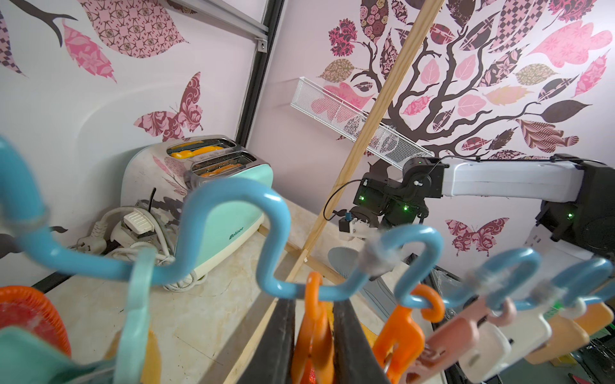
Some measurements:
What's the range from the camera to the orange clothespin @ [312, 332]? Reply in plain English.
From the viewpoint of this photo, the orange clothespin @ [312, 332] is 76 millimetres away.
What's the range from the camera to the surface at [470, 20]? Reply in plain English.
From the viewpoint of this photo, the surface at [470, 20] is 533 millimetres away.
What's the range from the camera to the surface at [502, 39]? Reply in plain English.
From the viewpoint of this photo, the surface at [502, 39] is 533 millimetres away.
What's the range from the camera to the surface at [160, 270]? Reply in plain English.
From the viewpoint of this photo, the surface at [160, 270] is 79 millimetres away.
